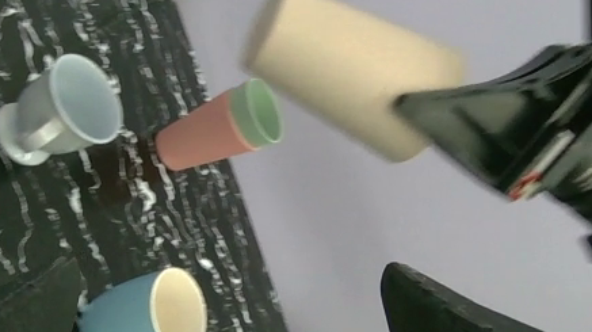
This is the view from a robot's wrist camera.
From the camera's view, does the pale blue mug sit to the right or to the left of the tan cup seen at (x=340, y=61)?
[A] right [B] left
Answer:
[B]
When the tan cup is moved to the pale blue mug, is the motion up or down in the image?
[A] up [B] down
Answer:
[B]
